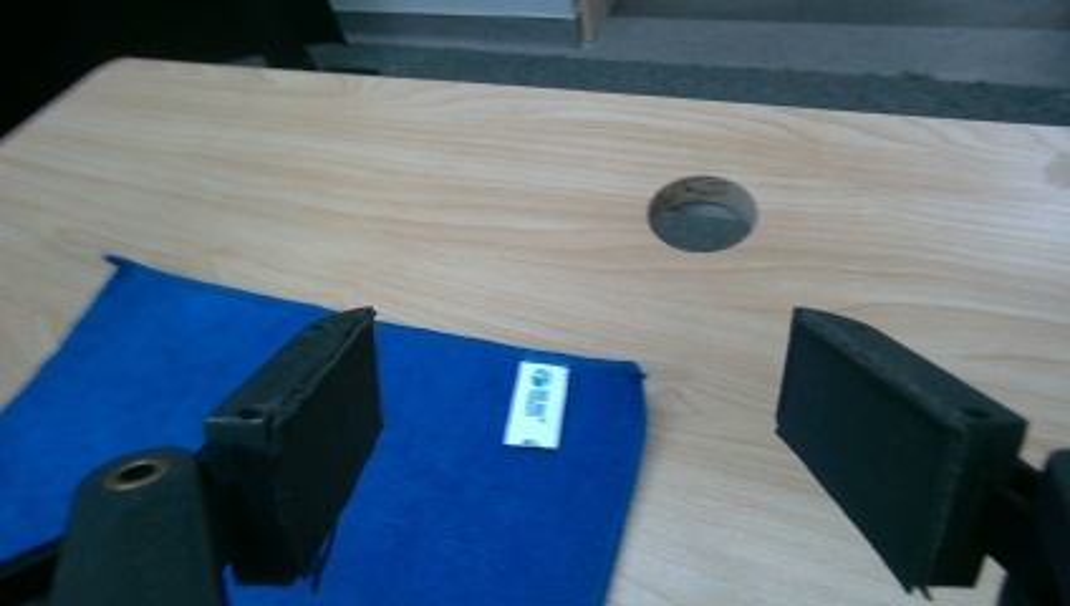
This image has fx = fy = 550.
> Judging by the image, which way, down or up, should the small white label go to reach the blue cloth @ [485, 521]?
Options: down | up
down
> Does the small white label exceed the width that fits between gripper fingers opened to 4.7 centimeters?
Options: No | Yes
No
